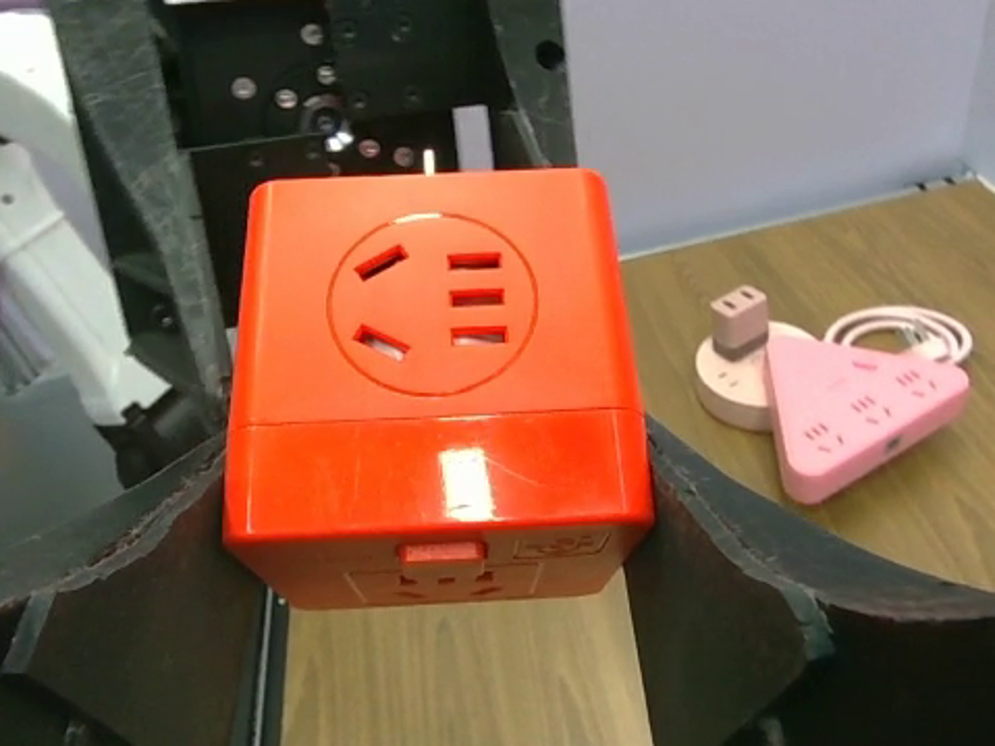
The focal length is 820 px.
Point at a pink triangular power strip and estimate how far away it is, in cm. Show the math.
Location: (852, 406)
Edge pixels: (773, 420), (950, 420)
Size in the image = 950 - 773 = 177 px
True size: about 12.1 cm
Depth = focal length * true size / size in the image = 820 * 12.1 / 177 = 56.1 cm
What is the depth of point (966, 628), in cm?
4.2
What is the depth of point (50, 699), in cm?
6.8
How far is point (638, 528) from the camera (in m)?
0.11
